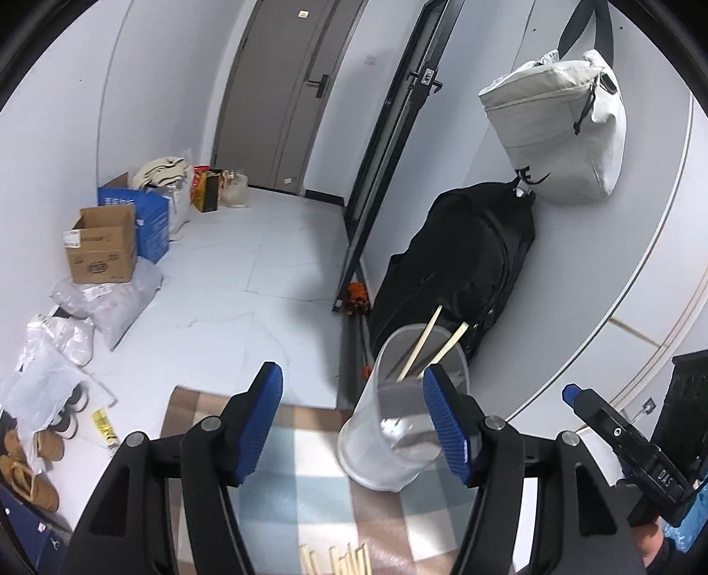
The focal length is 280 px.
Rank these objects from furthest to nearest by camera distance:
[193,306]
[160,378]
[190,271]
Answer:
[190,271] → [193,306] → [160,378]

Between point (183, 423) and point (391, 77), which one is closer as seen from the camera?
point (183, 423)

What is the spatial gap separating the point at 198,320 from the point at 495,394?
0.951 metres

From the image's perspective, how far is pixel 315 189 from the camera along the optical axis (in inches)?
90.66

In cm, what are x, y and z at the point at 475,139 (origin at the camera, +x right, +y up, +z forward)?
(34.2, 42.3, 65.3)

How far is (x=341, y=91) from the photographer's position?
1.801 m

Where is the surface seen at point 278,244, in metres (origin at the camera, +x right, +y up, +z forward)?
(-0.423, 0.246, 1.515)

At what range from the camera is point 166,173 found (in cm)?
94.7

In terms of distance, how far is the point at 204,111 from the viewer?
158.2 cm

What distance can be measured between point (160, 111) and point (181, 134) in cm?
39.5

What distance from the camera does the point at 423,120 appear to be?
1001mm

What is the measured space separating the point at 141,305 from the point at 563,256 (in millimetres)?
1198

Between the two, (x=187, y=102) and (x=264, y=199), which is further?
(x=264, y=199)

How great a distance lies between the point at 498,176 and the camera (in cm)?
54.3

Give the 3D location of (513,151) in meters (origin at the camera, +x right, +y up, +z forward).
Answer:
(0.223, 0.194, 0.309)

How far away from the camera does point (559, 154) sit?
0.881 ft

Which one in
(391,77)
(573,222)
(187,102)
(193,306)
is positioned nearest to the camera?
(573,222)

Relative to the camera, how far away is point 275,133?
6.430ft

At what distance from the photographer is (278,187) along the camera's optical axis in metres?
2.247

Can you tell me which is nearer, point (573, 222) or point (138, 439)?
point (138, 439)

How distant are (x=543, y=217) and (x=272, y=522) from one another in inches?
23.81

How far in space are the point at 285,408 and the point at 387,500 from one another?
177mm

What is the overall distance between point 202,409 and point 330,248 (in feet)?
4.666
